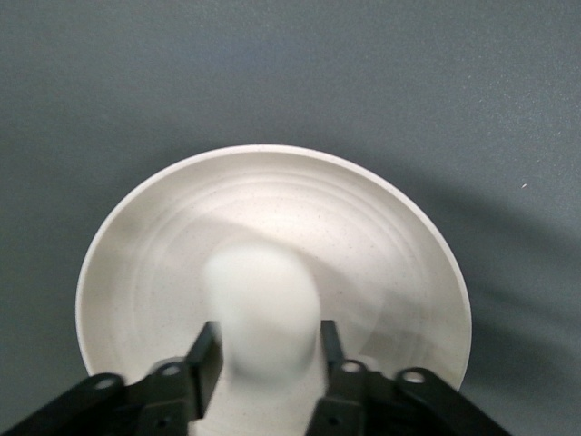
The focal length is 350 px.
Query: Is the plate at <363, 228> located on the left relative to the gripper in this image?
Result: No
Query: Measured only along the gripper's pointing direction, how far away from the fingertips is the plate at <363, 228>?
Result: 0.015 meters
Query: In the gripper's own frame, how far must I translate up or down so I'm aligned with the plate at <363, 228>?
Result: 0.058 meters up
